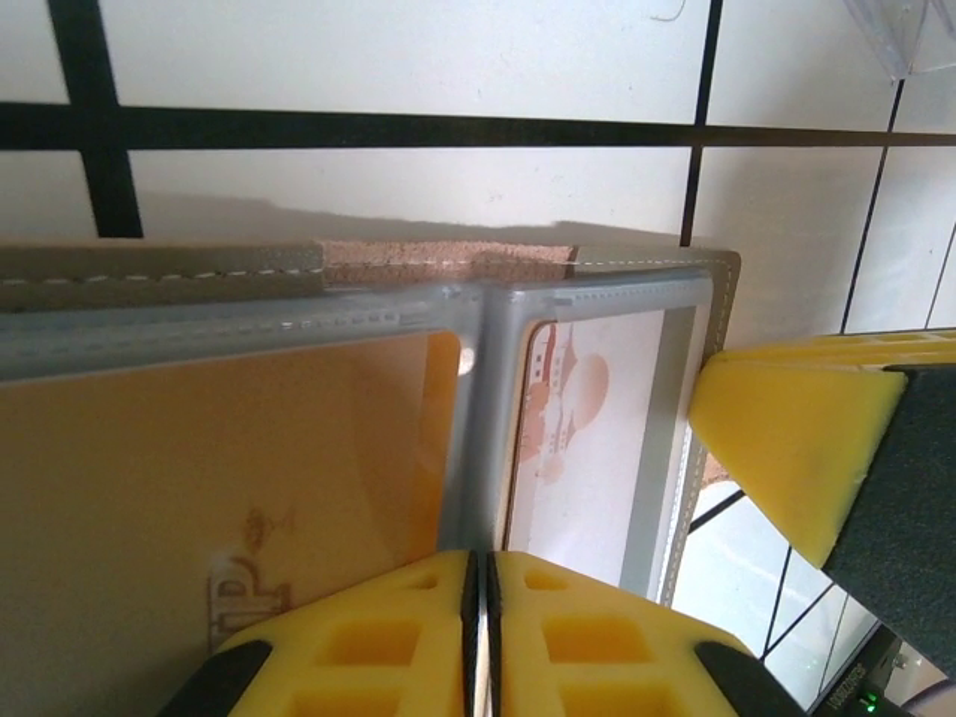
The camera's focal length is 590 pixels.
**Question:** Which side of the white card at (598, 433) is the inner side, facing the tan-orange card at (194, 463), in the image, left or right?
**Answer:** left

**Question:** After turning the image a quarter turn counterclockwise, would the tan-orange card at (194, 463) sit above or below the white card at (598, 433)?
**Answer:** below

**Question:** Does the white card at (598, 433) fail to be nearer the lens than the tan-orange card at (194, 463)?
**Answer:** yes

